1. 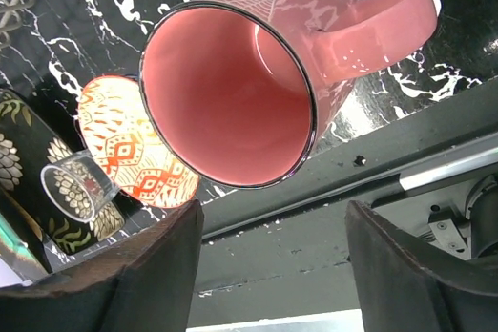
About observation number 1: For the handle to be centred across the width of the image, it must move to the left.
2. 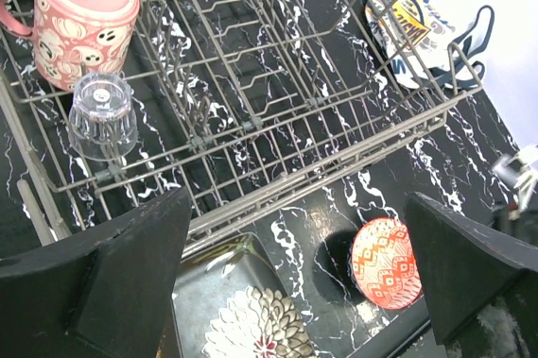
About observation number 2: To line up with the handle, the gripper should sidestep left.
